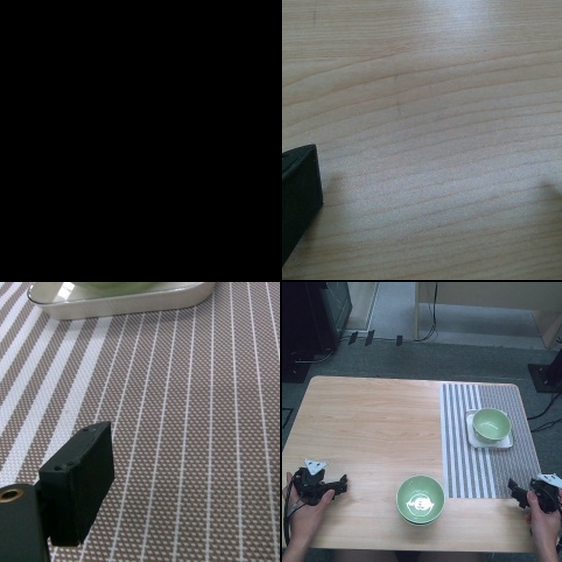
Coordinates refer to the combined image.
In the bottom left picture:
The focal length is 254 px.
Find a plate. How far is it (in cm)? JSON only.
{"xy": [125, 300], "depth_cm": 17.8}
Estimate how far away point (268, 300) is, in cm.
17.3
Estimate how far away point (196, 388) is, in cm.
14.2
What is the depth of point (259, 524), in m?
0.101
